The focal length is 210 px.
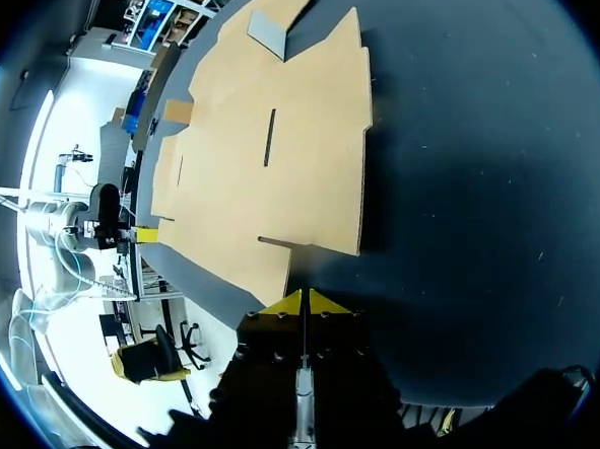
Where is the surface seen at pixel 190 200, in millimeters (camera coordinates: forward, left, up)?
(227, 129, 28)

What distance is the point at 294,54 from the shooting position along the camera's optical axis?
129mm

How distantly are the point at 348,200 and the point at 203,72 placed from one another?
35.2cm

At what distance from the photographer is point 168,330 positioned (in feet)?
8.774

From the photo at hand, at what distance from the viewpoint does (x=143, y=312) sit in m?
2.355

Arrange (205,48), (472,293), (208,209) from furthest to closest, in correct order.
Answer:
(205,48), (208,209), (472,293)

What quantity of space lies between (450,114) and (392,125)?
0.095 ft

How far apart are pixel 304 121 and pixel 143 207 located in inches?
22.43

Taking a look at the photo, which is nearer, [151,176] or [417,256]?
[417,256]

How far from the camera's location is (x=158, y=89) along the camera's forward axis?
1.355m

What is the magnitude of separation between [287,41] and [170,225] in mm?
274

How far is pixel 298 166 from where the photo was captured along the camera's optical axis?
12.0 cm

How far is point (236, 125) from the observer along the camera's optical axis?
6.69 inches

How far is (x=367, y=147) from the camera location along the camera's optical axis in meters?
0.094

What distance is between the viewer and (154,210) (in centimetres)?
30.2

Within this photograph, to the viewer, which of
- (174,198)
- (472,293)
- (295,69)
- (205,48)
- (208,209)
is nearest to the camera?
(472,293)

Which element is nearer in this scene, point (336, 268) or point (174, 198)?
point (336, 268)

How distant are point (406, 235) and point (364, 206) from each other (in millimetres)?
23

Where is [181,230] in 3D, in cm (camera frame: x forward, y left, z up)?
(24.1, 15.0, -0.9)

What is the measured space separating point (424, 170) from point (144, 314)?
11.940 ft

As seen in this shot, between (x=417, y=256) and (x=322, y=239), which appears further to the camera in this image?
(x=322, y=239)

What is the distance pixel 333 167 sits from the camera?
0.334ft

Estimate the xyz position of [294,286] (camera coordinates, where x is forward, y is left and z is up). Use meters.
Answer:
(0.118, 0.003, -0.035)
